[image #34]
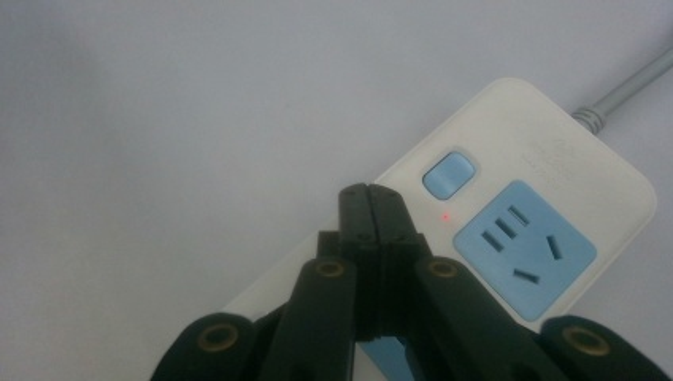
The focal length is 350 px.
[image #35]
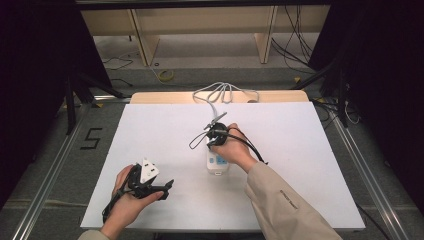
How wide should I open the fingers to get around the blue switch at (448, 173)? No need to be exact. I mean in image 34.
The blue switch at (448, 173): about 11 mm.
